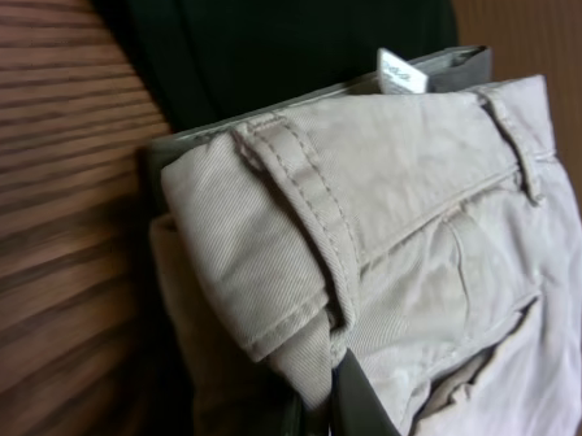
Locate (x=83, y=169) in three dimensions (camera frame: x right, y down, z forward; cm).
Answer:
(-5.4, -1.3, 11.2)

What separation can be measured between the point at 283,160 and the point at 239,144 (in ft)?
0.04

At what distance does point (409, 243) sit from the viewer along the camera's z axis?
0.445 ft

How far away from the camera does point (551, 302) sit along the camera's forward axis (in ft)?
0.65

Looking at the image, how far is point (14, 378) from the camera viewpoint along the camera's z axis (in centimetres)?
9.5

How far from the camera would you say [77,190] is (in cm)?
11.0

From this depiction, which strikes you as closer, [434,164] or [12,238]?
[12,238]

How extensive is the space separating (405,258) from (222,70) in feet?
0.29

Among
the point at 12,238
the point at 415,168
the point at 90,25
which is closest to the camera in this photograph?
the point at 12,238

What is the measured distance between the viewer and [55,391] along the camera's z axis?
0.10 metres

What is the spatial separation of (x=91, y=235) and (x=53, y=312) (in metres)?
0.02

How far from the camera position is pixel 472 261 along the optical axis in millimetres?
156

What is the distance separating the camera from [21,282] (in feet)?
0.32

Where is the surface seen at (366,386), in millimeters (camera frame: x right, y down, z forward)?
(13, 29, 71)

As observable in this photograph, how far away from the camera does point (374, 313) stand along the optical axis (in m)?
0.12

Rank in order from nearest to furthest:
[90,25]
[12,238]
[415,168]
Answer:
[12,238] < [90,25] < [415,168]

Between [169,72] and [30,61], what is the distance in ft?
0.12

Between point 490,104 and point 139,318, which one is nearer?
point 139,318

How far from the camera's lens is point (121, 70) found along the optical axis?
12.4 centimetres

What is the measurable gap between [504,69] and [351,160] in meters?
0.30

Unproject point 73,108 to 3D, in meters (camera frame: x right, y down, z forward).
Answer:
(-0.056, -0.028, 0.112)

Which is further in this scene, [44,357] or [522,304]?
[522,304]

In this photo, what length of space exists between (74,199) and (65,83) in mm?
30
